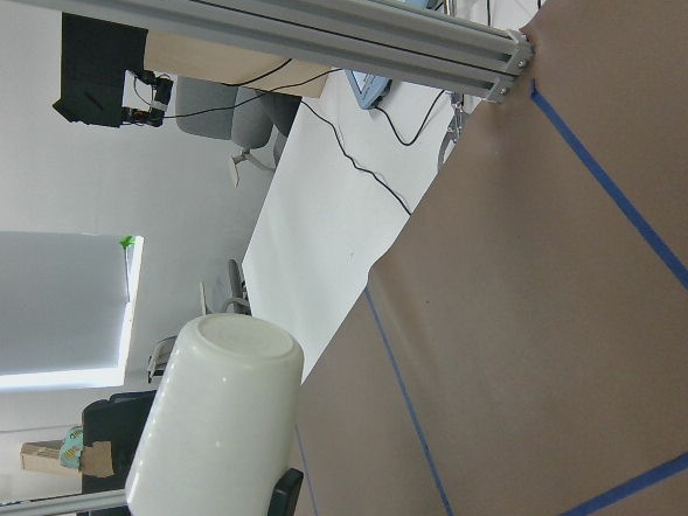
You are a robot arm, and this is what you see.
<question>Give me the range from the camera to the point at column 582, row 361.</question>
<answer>0.488 metres</answer>
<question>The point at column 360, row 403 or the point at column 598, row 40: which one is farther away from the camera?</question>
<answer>the point at column 360, row 403</answer>
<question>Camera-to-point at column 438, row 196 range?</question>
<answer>0.681 metres</answer>
